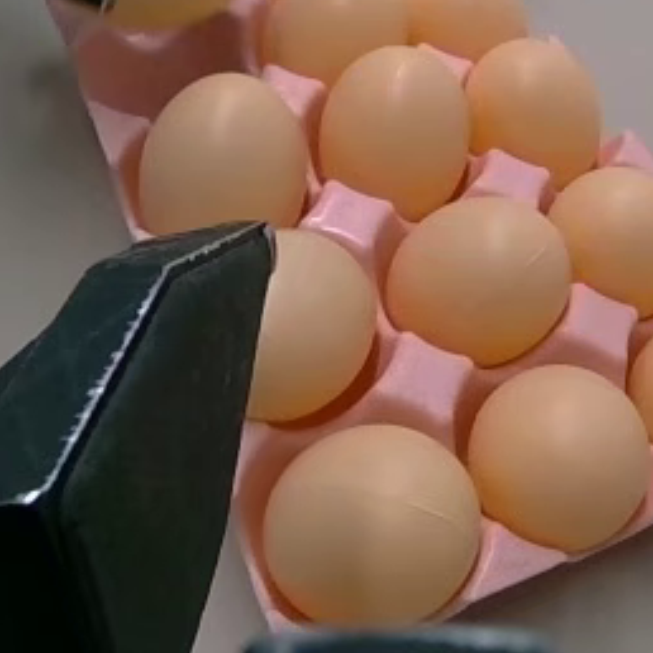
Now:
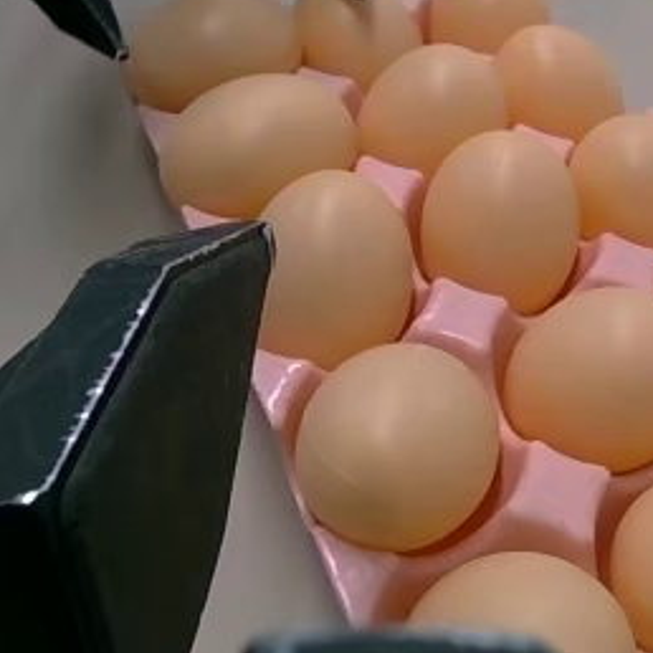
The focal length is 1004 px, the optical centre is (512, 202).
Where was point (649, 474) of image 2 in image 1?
[511, 367]
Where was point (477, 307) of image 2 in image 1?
[364, 209]
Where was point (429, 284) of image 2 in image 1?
[321, 185]
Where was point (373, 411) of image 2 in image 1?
hidden
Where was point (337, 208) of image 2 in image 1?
[236, 110]
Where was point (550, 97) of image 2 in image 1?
[458, 17]
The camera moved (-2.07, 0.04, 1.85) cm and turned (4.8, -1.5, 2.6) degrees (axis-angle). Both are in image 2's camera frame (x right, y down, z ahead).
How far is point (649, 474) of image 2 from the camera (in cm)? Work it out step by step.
Same point in image 1: (511, 367)
Lens distortion: small
Corrected for the turn = (511, 367) rotated by (-4.8, 1.5, -2.6) degrees = (547, 454)
Parallax in x = 547 - 649 = -102 px
Pixels from centre = 547 - 512 = 35 px
Depth = (focal length * move right - pixels from centre * move ahead) / parallax = (1004 * (-2.07) - 35 * 1.85) / (-102) = (-2078.28 - 64.75) / (-102) = -2143.03 / (-102) = 21.0 cm
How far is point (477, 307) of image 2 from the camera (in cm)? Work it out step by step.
Same point in image 1: (364, 209)
Lens distortion: small
Corrected for the turn = (364, 209) rotated by (-4.8, 1.5, -2.6) degrees = (393, 299)
Parallax in x = 393 - 477 = -84 px
Pixels from centre = 393 - 512 = -119 px
Depth = (focal length * move right - pixels from centre * move ahead) / parallax = (1004 * (-2.07) - (-119) * 1.85) / (-84) = (-2078.28 - (-220.15)) / (-84) = -1858.13 / (-84) = 22.1 cm
